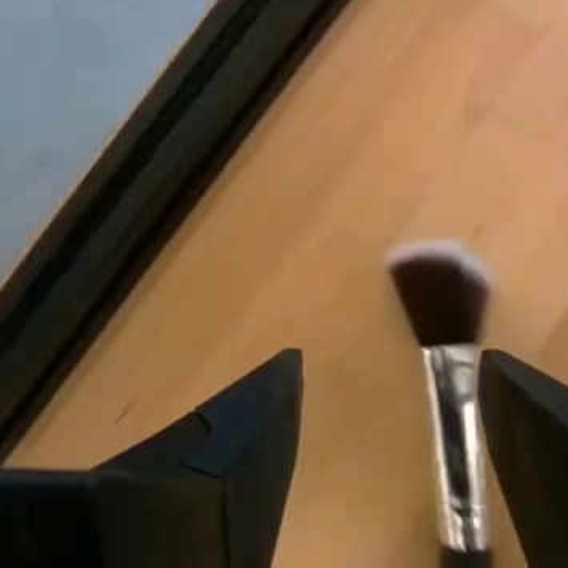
- In order to align with the round-headed brush at [450, 391], should the arm translate left or right?
- Right
- how far ahead of the gripper tips is the round-headed brush at [450, 391] along its axis
I need it in mm. A rough figure will do.
- 12 millimeters
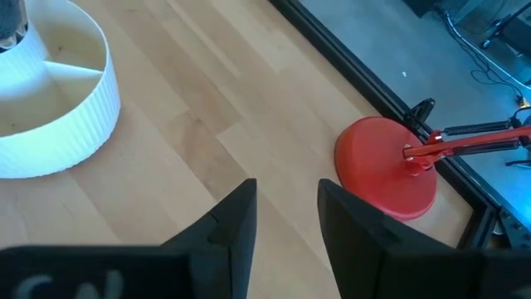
- In order to align with the cup at [58, 124], should the arm translate left or right?
- Left
- how far ahead of the gripper tips is the cup at [58, 124] along its axis
I need it in mm. A rough figure will do.
- 91 millimeters
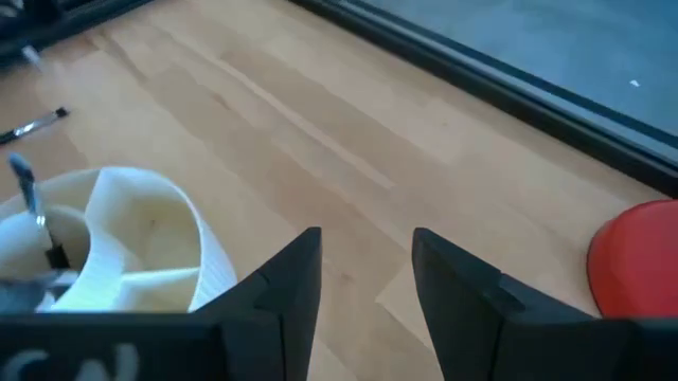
- In order to align with the red lamp at [636, 259], should the arm translate left or right?
- Right
- how far ahead of the gripper tips is the red lamp at [636, 259] along its axis
I need it in mm. A rough figure will do.
- 120 millimeters
